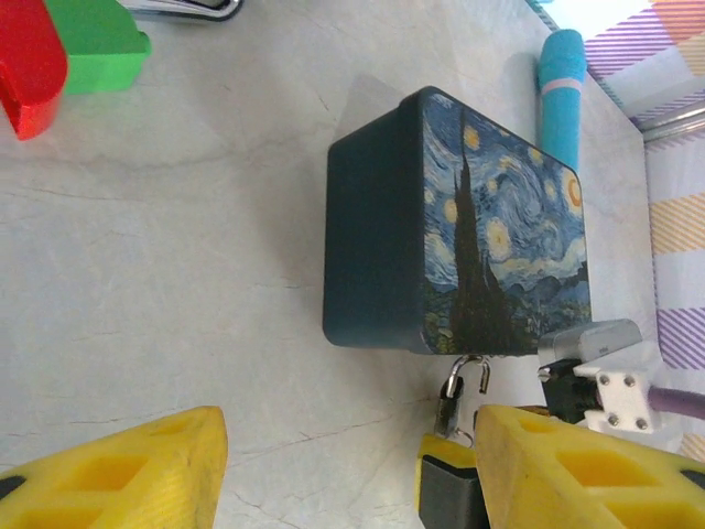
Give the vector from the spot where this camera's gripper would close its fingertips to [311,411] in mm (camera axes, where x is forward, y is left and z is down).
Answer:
(138, 19, 42)

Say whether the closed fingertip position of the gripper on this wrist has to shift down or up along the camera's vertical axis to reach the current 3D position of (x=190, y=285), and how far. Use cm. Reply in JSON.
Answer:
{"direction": "up", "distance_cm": 2.6}

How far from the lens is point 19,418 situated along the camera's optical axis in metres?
0.154

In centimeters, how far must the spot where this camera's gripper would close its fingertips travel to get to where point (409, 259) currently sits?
11.0

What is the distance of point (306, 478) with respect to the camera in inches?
8.81

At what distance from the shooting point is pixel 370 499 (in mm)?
248

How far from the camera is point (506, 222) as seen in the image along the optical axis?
0.773 feet

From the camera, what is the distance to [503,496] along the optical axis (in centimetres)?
7.8

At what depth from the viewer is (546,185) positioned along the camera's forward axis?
0.272 meters

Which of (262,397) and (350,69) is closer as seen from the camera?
(262,397)

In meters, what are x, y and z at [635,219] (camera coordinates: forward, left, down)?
(0.603, -0.407, -0.065)

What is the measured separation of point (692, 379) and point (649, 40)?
46.6cm

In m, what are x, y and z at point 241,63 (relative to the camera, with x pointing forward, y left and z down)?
(0.231, 0.056, -0.109)

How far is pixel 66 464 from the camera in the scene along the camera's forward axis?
0.217 ft

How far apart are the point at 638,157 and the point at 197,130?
0.689 meters

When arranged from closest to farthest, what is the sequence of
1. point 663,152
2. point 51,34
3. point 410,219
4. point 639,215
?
point 51,34
point 410,219
point 639,215
point 663,152

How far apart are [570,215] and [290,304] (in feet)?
0.647

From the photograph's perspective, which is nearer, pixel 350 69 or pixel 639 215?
pixel 350 69

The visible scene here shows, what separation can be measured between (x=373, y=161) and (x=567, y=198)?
0.151 metres

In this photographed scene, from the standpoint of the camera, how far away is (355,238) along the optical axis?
8.93 inches

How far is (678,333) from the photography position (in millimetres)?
633

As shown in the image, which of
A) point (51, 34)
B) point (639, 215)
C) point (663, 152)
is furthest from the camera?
point (663, 152)

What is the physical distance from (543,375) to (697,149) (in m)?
0.707

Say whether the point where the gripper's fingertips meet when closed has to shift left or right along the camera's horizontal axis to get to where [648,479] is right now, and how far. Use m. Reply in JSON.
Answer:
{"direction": "right", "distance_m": 0.043}

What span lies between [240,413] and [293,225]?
10.1 centimetres

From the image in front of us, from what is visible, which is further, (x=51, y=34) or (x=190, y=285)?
(x=190, y=285)

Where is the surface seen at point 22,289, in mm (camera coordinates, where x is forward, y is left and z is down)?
(159, 121, 9)
